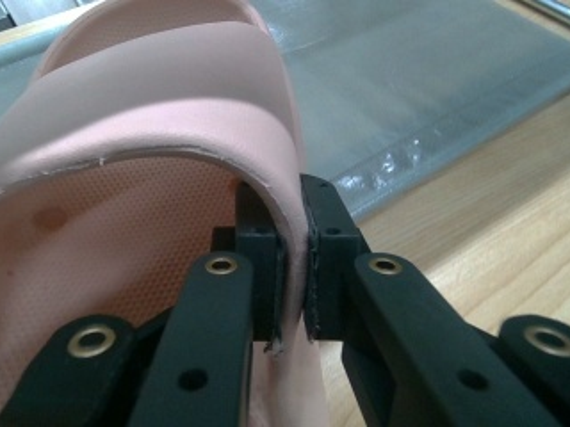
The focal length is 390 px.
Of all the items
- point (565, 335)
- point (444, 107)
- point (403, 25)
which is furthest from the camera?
point (403, 25)

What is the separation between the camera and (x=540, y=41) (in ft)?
1.00

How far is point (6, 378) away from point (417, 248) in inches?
7.28

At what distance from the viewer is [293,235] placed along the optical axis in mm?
90

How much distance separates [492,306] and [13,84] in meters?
0.33

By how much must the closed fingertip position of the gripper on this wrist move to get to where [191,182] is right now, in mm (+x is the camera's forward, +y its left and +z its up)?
(47, 35, 8)

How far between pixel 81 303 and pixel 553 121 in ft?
0.96

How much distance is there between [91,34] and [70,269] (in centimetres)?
10.3

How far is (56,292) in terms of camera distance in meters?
0.13

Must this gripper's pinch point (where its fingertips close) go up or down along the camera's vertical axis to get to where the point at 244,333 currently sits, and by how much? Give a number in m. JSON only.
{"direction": "down", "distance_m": 0.023}

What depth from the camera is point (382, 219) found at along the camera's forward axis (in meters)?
0.22

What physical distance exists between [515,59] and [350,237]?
28.4 cm

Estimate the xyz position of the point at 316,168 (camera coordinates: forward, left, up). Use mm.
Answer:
(232, -18, 27)

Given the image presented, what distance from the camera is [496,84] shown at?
0.28m

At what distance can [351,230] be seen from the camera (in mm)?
88

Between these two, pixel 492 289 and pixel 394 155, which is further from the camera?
pixel 394 155

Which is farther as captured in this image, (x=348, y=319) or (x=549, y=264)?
(x=549, y=264)

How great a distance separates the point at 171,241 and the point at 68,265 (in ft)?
0.13

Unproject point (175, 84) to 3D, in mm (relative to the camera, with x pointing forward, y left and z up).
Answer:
(102, 30, 35)

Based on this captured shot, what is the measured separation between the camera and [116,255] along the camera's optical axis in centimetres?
14.6

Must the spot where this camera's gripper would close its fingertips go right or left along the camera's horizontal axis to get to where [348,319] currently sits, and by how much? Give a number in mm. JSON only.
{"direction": "right", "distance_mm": 17}

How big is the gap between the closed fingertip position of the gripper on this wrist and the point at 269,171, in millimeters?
21

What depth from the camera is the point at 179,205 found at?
15.3 centimetres

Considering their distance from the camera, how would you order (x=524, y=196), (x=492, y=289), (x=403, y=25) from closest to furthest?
(x=492, y=289)
(x=524, y=196)
(x=403, y=25)

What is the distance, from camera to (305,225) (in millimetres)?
92

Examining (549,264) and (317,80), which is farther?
(317,80)

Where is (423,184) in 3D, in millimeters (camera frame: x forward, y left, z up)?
(231, -80, 17)
